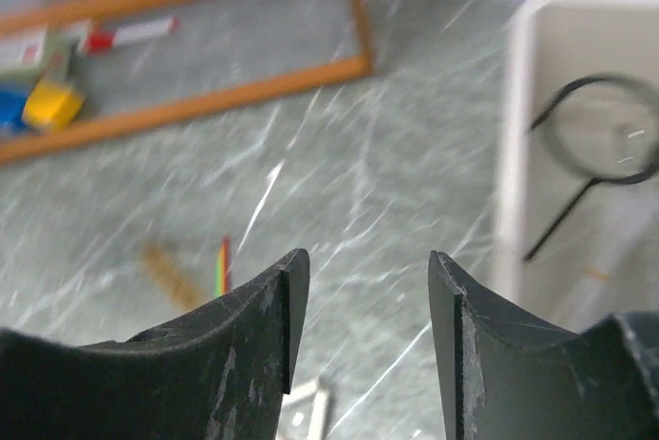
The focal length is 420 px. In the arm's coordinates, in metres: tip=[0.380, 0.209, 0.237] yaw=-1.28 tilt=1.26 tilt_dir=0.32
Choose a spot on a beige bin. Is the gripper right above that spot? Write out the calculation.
Beige bin: at (512, 153)
Going straight down, the gripper lands at: (401, 328)
Gap right in the picture ≈ 0.076 m
Gap up in the picture ≈ 0.085 m
Picture right, in the arm's axes = (cos(yaw), sin(yaw)) = (cos(-1.28), sin(-1.28)) = (0.287, -0.958)
Picture up, in the arm's axes = (-sin(yaw), cos(yaw)) = (0.958, 0.287)
Move = gap right × picture right + gap up × picture up = 0.076 × (0.287, -0.958) + 0.085 × (0.958, 0.287) = (0.103, -0.048) m
Goal = tip + move = (0.380, 0.209) + (0.103, -0.048) = (0.483, 0.161) m
Distance to move = √(0.103² + (-0.048)²) = 0.114 m
Lined up (within 0.02 m)? 0.114 ≥ 0.02, so no
